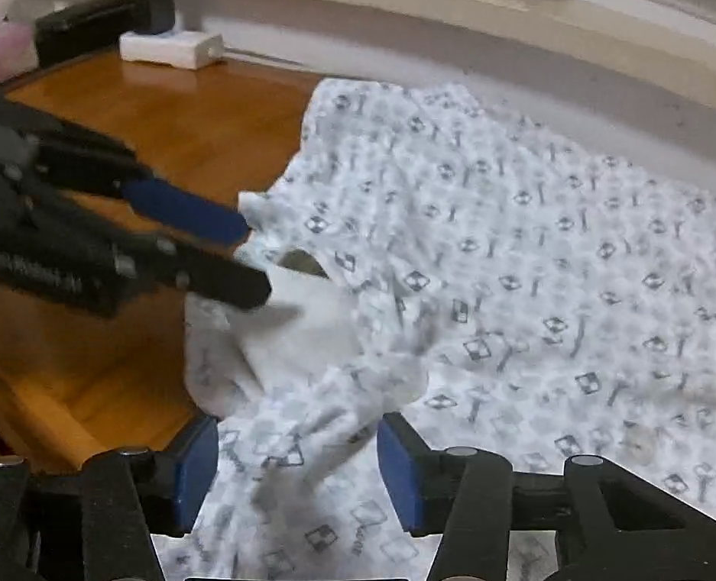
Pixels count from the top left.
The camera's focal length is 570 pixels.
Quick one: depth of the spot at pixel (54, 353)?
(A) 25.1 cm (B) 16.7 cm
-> A
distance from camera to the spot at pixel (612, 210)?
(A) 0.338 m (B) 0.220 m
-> A
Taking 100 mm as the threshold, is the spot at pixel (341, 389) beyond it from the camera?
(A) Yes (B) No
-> A
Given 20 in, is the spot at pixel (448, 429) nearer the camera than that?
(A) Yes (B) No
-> A
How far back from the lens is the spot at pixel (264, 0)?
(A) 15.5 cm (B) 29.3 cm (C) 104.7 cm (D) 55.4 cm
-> D
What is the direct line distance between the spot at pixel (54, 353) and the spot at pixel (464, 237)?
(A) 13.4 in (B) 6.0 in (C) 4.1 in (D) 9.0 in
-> D
